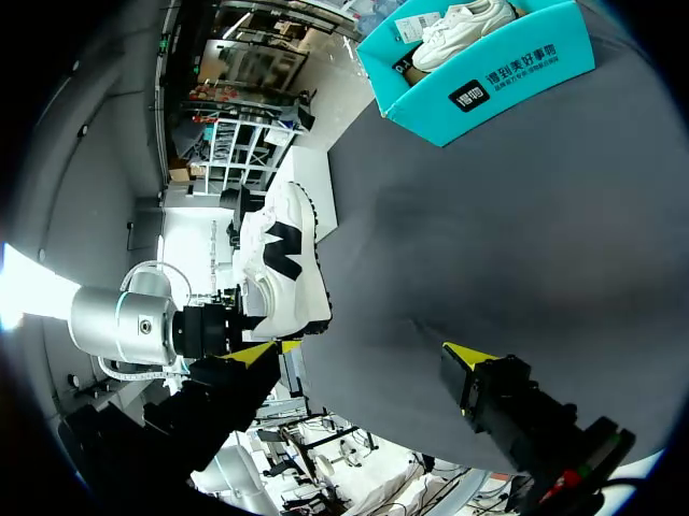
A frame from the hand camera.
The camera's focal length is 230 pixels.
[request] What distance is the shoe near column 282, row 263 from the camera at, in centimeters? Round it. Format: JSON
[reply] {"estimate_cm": 32}
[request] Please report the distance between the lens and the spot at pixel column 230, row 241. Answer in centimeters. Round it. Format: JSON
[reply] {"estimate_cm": 339}
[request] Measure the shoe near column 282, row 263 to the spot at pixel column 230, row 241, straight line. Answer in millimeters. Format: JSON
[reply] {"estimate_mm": 3733}
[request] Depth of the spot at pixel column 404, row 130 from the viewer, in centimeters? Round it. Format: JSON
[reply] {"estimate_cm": 46}
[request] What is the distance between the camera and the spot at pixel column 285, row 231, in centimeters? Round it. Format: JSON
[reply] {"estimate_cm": 34}
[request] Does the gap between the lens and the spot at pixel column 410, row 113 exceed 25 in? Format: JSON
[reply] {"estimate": false}
